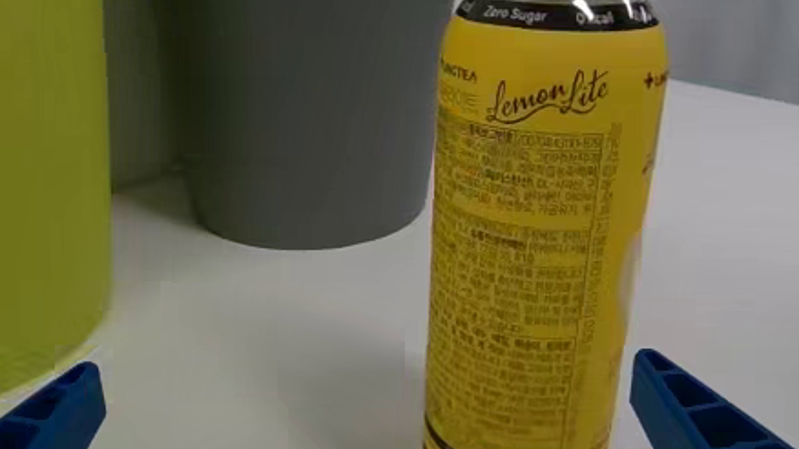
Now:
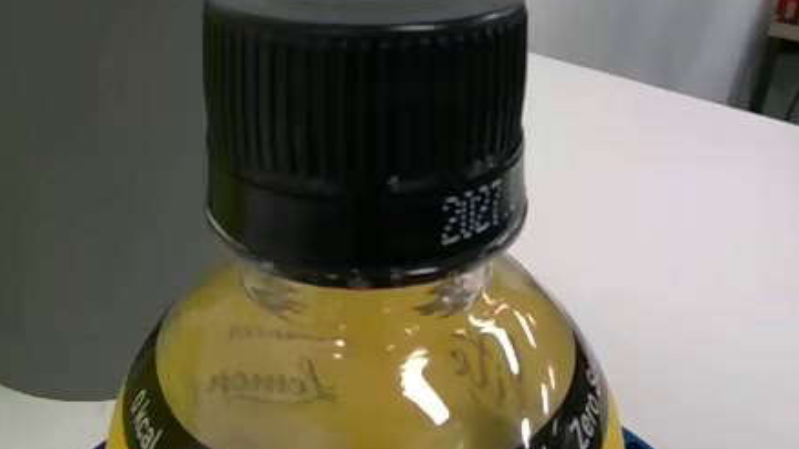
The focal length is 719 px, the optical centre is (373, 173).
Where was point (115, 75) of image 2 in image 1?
[340, 1]
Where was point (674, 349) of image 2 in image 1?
[734, 243]
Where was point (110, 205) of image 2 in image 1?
[324, 95]
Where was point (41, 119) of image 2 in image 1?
[290, 29]
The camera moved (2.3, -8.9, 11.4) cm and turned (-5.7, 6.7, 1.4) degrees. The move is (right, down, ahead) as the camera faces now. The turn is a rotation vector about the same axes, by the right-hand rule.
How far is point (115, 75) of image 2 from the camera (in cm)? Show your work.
In image 1: (340, 1)
Lens distortion: small
Without the rotation = (340, 1) rotated by (5.7, -6.7, -1.4) degrees = (247, -78)
Disparity in y = -78 − 75 = -153 px
Pixels from centre = -78 − 173 = -251 px
Depth = (focal length × move down − pixels from centre × move ahead) ÷ disparity = (719 × (-8.9) − (-251) × 11.4) ÷ (-153) = (-6399.1 − (-2861.4)) ÷ (-153) = -3537.7 ÷ (-153) = 23.1 cm
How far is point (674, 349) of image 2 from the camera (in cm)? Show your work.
In image 1: (734, 243)
Lens distortion: small
Without the rotation = (734, 243) rotated by (5.7, -6.7, -1.4) degrees = (634, 162)
Disparity in y = 162 − 349 = -187 px
Pixels from centre = 162 − 173 = -11 px
Depth = (focal length × move down − pixels from centre × move ahead) ÷ disparity = (719 × (-8.9) − (-11) × 11.4) ÷ (-187) = (-6399.1 − (-125.4)) ÷ (-187) = -6273.7 ÷ (-187) = 33.5 cm
